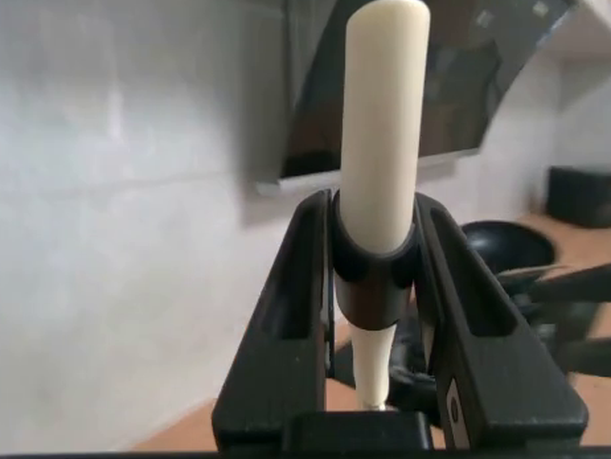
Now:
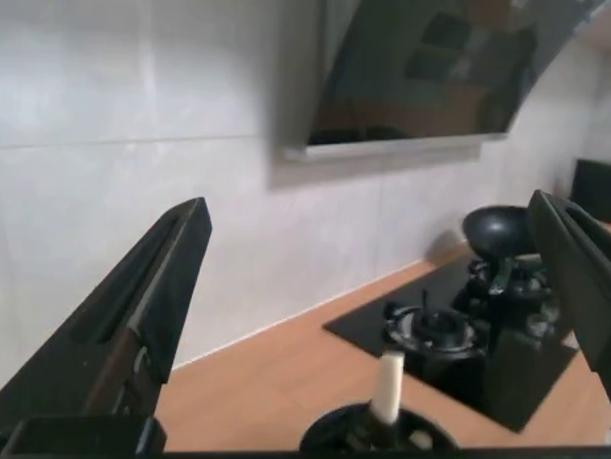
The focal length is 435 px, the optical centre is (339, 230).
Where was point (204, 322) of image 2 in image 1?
[183, 373]
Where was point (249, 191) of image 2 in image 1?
[222, 230]
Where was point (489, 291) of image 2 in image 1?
hidden
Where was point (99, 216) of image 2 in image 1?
[59, 273]
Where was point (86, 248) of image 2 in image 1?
[46, 309]
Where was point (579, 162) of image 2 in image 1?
[552, 169]
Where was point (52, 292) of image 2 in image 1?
[9, 363]
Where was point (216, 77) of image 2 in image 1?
[179, 115]
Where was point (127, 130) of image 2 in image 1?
[85, 178]
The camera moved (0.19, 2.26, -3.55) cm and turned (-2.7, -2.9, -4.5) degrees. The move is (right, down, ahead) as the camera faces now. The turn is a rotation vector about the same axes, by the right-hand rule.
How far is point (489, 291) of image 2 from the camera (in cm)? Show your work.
In image 1: hidden, so can't triangulate
Estimated depth ≈ 106.4 cm
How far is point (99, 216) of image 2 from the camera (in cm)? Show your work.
In image 1: (59, 273)
Lens distortion: small
With the camera's turn undone = (59, 273) rotated by (2.7, 2.9, 4.5) degrees = (88, 231)
Parallax in y = 231 - 216 = 15 px
Pixels from centre = 231 - 230 = 1 px
Depth = (focal length * move down - pixels from centre * move ahead) / parallax = (435 * 2.26 - 1 * (-3.55)) / 15 = (983.1 - (-3.55)) / 15 = 986.65 / 15 = 65.8 cm
